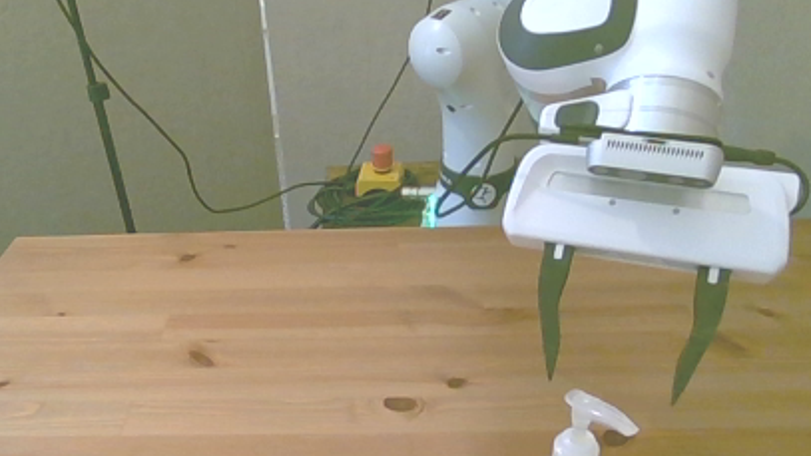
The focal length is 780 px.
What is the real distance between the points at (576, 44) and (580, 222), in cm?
13.3
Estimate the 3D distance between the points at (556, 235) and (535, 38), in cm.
15.2
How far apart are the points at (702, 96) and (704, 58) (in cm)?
3.1
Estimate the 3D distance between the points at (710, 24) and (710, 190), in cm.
11.9
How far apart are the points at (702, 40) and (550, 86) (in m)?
0.11
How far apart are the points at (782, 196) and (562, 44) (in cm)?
18.9
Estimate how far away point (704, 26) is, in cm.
56.0
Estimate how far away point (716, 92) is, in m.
0.56
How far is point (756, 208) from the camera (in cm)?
54.5
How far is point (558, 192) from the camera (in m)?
0.58
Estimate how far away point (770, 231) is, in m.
0.54
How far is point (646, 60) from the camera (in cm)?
56.8
